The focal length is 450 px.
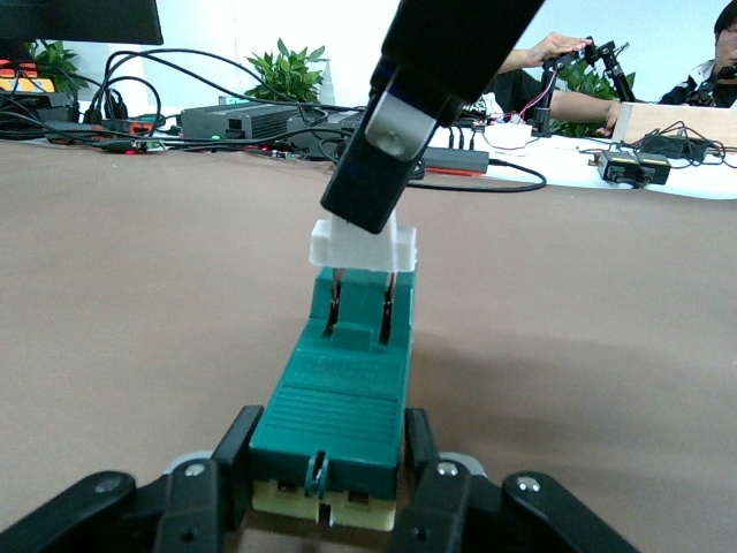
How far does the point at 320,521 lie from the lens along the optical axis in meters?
0.138

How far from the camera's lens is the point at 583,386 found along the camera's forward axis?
0.679 ft

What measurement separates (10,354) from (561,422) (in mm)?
249

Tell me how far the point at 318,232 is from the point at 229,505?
3.73 inches

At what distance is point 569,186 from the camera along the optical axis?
1.904ft

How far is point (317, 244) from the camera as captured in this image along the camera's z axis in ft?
0.549

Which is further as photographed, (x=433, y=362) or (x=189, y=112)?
(x=189, y=112)

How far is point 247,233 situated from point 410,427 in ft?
0.874

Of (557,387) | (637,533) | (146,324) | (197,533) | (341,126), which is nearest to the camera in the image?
(197,533)

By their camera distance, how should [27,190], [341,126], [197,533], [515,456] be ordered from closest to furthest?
1. [197,533]
2. [515,456]
3. [27,190]
4. [341,126]

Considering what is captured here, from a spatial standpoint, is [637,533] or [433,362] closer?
[637,533]

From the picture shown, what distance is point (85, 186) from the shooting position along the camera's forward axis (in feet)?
1.537

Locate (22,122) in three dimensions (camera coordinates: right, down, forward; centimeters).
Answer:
(-57.1, -26.0, 72.5)

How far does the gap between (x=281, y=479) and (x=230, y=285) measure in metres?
0.172

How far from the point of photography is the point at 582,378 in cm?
21.2

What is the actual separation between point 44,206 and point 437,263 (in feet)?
1.164

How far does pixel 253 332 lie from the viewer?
0.234m

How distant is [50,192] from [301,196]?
24.8cm

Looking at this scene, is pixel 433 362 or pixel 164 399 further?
pixel 433 362

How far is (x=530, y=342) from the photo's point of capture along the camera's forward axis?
0.239 m

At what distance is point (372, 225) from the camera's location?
15.1cm

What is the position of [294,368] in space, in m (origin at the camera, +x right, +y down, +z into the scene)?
(-0.027, 0.030, 0.158)

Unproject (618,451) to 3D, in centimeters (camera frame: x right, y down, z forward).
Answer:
(9.6, 6.6, 17.2)
